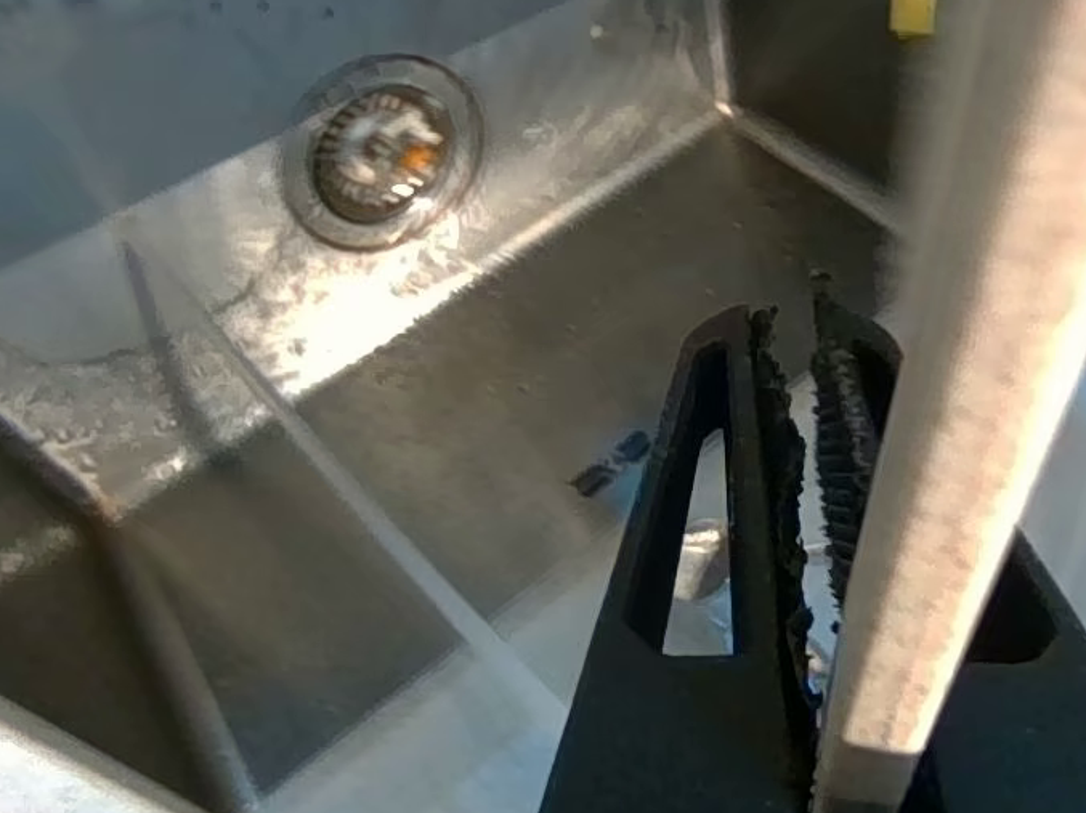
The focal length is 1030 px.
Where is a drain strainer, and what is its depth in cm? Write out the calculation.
Position in the image: (382, 140)
Edges: (295, 215), (462, 84)
Apparent span = √((462 - 295)² + (215 - 84)²) = 212 px
Physical span ≈ 11.9 cm
Depth = focal length · physical span / apparent span = 1030 · 11.9 / 212 = 57.8 cm
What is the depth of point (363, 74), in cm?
54.3
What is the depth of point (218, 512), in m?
0.58
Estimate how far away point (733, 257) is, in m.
0.67
